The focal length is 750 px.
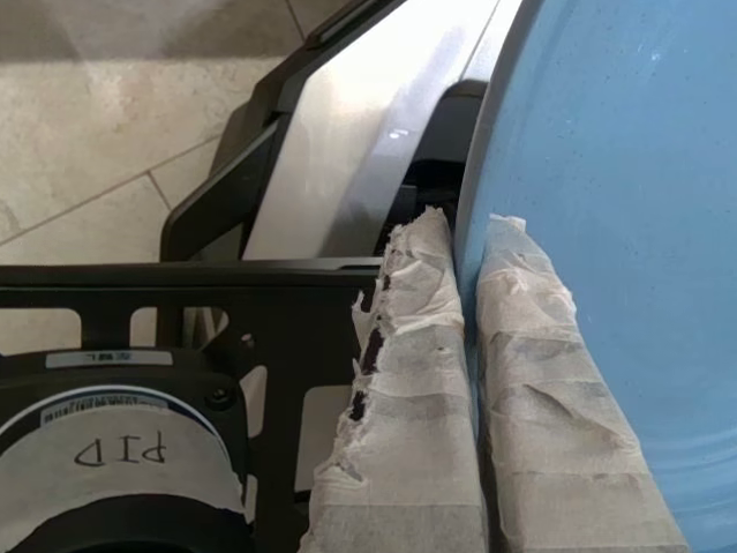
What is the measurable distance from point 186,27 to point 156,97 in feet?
0.219

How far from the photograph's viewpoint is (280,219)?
50.6 cm

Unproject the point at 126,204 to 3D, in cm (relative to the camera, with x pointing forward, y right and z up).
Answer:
(70.2, -22.4, 6.6)

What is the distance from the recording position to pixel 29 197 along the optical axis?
67.4 cm

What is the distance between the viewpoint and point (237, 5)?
2.181 feet

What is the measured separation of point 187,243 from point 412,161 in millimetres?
161

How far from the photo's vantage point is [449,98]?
19.50 inches

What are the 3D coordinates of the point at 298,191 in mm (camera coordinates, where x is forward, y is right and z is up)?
(499, -46, 56)

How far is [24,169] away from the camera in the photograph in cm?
66.4

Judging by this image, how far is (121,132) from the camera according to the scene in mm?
676

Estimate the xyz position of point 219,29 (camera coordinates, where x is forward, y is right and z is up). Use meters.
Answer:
(0.668, -0.131, 0.218)

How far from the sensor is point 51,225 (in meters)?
0.688

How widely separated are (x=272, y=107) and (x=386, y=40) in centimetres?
8.5

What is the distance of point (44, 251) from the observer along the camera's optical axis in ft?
2.286

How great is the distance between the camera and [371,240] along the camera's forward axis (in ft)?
1.725
